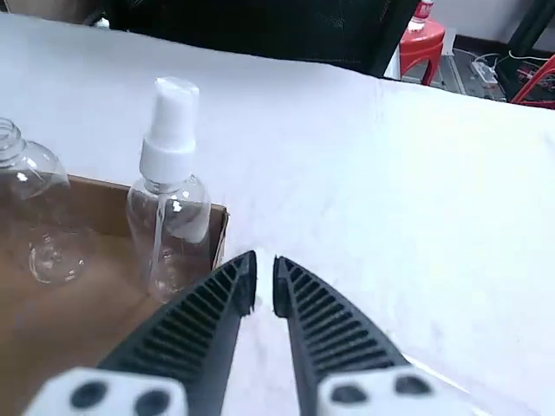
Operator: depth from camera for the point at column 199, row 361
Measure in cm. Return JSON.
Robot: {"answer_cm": 8.6}
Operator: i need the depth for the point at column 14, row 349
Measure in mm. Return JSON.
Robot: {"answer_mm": 225}
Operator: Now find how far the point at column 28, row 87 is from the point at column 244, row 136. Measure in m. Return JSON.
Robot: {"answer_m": 0.205}
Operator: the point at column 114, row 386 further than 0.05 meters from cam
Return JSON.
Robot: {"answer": true}
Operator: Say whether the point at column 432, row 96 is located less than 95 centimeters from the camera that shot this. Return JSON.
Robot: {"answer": true}
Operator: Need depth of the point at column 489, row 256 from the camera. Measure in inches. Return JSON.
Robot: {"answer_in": 12.5}
